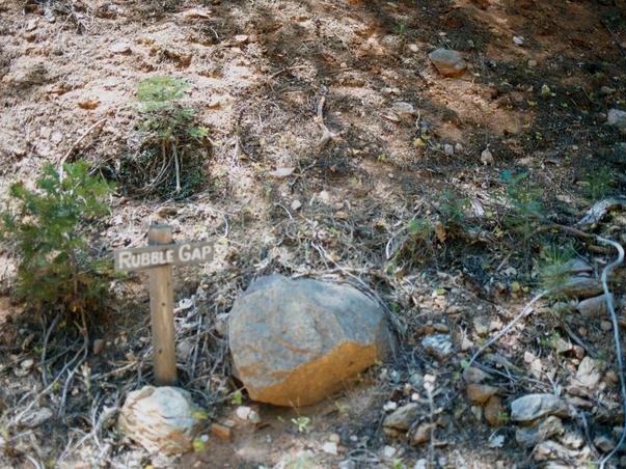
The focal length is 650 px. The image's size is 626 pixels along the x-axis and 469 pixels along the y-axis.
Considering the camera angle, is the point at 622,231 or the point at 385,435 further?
the point at 622,231

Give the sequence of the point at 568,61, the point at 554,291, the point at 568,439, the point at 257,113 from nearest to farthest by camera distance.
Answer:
the point at 568,439 → the point at 554,291 → the point at 257,113 → the point at 568,61

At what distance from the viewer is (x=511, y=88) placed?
5.64 meters

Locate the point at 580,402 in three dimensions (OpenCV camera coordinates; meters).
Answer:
(1.40, 0.88, 3.37)

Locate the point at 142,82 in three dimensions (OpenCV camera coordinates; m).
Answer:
(-1.25, -1.12, 4.76)

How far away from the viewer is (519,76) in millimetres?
5773

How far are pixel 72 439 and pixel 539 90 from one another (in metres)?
4.62

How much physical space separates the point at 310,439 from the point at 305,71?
3.28 m

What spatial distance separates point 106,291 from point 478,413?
226cm

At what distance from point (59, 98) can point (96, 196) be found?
149cm

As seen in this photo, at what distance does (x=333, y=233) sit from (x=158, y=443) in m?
1.70

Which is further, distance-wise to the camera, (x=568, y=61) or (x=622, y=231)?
(x=568, y=61)

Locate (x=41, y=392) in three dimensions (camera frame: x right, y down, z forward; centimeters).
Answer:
(-149, 86, 354)

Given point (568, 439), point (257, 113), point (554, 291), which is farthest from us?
point (257, 113)

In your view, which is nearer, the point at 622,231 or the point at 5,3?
the point at 622,231

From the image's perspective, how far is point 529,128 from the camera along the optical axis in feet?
17.5

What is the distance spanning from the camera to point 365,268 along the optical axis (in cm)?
402

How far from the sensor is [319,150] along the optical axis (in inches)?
193

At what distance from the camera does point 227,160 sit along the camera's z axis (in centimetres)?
478

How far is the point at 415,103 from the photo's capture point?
538 centimetres

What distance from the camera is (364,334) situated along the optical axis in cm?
351

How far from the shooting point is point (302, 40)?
5.72 metres

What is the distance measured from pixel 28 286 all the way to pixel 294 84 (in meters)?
2.74
